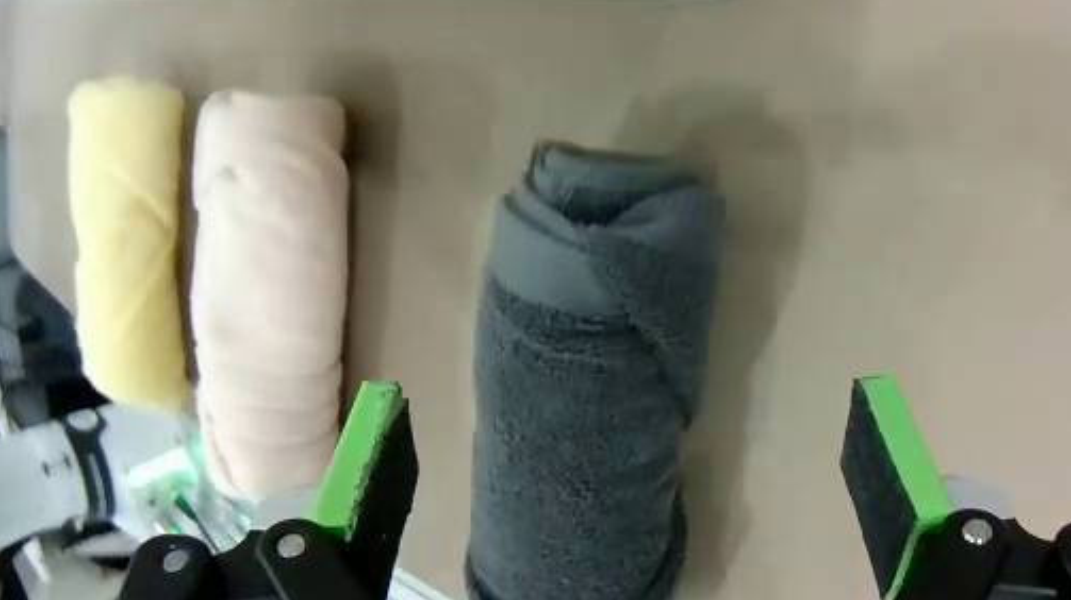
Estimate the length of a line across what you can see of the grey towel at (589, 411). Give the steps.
Physical span ≈ 7.0 cm
Edges: (475, 397), (691, 424)
Apparent span = √((691 − 475)² + (424 − 397)²) = 218 px
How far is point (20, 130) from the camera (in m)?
0.67
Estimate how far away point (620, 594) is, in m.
0.24
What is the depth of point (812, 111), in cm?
25.4
